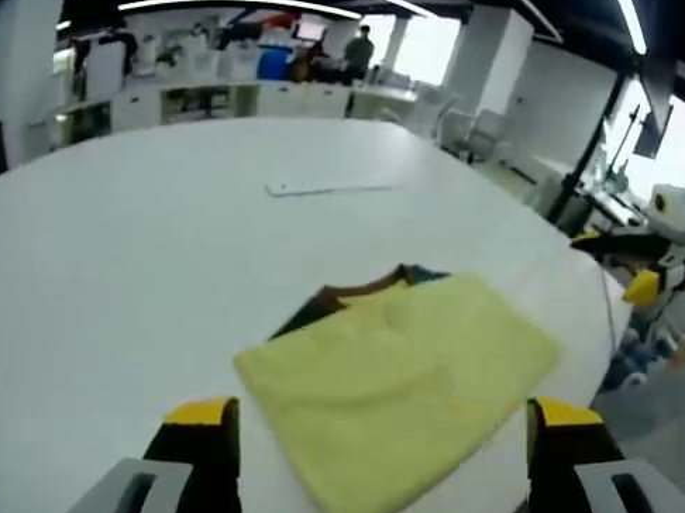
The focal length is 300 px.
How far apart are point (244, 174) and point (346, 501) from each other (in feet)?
1.901

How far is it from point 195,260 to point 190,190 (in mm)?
209

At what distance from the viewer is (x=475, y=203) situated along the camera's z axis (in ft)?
2.279

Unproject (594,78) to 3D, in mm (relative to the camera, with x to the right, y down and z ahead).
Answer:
(3580, -2816, 2656)

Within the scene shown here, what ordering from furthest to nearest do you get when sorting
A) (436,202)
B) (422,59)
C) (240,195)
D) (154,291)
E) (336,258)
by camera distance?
1. (422,59)
2. (436,202)
3. (240,195)
4. (336,258)
5. (154,291)

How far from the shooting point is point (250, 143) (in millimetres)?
746

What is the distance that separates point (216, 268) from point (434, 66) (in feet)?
18.841

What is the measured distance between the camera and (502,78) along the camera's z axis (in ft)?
11.061

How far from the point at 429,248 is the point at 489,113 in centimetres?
379.8

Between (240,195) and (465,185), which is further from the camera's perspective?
(465,185)

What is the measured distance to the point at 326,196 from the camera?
1.835 feet

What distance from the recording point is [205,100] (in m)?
3.641

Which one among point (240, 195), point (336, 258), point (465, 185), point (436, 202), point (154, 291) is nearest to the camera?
point (154, 291)

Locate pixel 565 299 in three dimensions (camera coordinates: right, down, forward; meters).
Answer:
(0.414, 0.075, 0.442)

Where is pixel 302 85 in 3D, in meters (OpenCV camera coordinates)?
(-0.360, -1.375, 2.124)

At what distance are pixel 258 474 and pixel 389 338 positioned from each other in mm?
191

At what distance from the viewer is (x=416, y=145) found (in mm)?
1024

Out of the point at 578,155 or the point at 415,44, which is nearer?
the point at 578,155

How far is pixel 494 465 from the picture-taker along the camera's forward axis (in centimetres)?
20.3

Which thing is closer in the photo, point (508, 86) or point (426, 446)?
point (426, 446)

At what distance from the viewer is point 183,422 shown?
0.253 feet

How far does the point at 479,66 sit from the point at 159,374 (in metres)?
4.743

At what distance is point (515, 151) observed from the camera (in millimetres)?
4139
